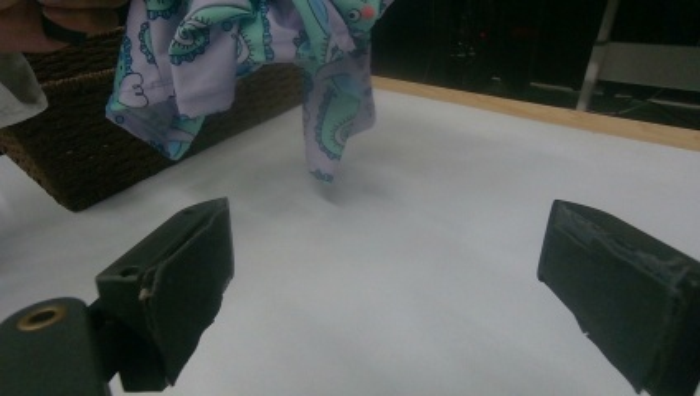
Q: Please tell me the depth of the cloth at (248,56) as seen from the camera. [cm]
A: 22.3 centimetres.
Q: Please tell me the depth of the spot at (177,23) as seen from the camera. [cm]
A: 22.8 centimetres.
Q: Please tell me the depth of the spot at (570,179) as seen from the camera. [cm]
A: 31.8 centimetres.
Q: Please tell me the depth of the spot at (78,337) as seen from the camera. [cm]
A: 5.1 centimetres.
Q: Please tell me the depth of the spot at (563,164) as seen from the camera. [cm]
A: 33.9 centimetres.
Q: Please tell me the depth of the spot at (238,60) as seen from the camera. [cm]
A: 22.3 centimetres.
